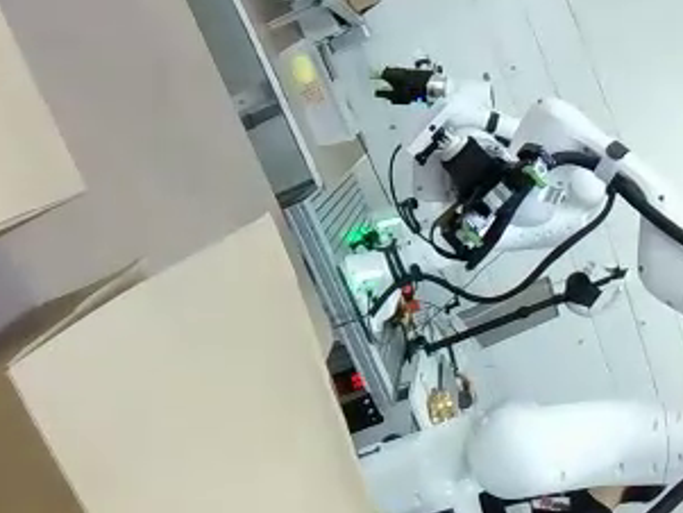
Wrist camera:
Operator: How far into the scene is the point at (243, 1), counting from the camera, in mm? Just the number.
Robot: 1897
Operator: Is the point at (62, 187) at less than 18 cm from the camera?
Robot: no
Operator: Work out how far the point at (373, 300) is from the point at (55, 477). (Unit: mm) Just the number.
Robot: 1790
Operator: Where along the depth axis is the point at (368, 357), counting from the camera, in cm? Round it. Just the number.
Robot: 203
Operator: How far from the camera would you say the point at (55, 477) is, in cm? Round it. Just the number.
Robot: 32
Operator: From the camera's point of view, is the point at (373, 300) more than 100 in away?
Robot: no
